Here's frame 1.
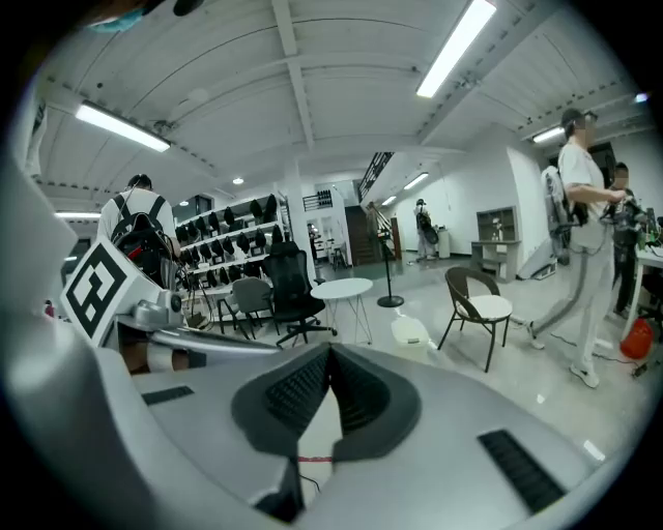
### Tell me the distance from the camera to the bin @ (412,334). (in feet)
around 2.7 feet

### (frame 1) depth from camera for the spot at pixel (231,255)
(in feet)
around 6.7 feet

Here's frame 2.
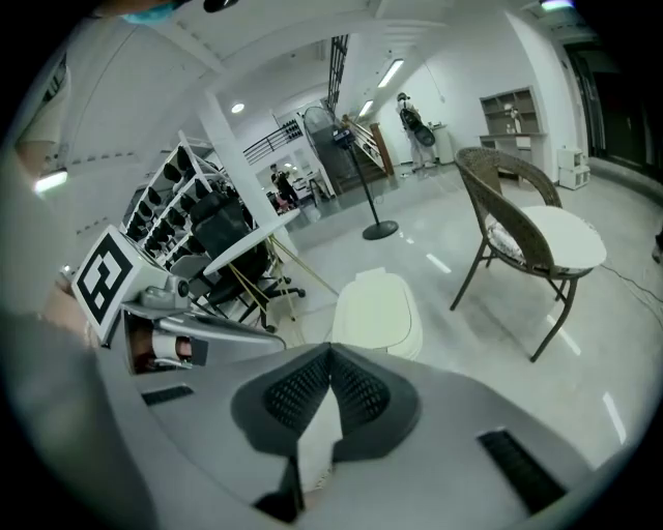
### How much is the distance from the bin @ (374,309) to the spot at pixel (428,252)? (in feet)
around 3.0 feet

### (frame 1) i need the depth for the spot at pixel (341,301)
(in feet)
around 8.4 feet

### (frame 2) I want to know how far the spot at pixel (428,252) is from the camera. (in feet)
around 3.5 feet

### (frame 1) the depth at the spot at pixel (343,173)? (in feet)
around 20.5 feet

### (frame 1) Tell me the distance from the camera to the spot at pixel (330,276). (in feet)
around 10.8 feet

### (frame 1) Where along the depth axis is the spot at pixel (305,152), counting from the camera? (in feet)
around 7.4 feet

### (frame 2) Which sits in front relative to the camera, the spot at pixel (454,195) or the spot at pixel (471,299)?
the spot at pixel (471,299)

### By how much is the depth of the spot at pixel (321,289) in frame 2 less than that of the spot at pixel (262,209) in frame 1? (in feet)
2.5 feet

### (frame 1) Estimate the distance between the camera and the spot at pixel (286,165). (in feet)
around 7.5 feet

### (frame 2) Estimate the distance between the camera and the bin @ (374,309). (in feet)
around 1.3 feet

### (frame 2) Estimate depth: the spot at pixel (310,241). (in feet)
around 6.9 feet

